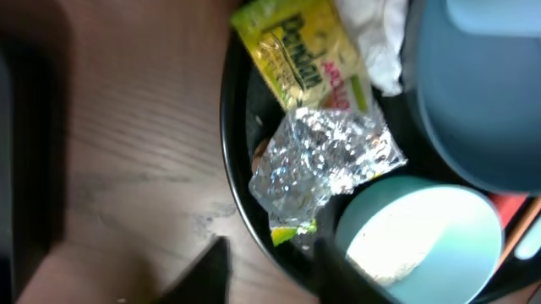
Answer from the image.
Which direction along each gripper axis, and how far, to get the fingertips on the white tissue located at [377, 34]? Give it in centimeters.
Measured from the fingertips in the gripper frame, the white tissue located at [377, 34] lies 6.0 cm right, 6.4 cm up and 9.9 cm forward.
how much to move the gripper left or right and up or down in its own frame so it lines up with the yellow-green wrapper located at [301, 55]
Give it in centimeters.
The sideways and vertical offset from the gripper's axis to the yellow-green wrapper located at [301, 55] is 1.6 cm right and 5.3 cm up.
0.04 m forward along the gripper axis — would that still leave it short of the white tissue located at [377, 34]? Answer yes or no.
Yes.
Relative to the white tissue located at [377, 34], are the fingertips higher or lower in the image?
In the image, the fingertips appear lower than the white tissue located at [377, 34].
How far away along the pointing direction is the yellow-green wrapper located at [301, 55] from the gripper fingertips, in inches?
That'd be 3.6 in.
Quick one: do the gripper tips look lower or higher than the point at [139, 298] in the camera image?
In the camera image, the gripper tips appear higher than the point at [139, 298].
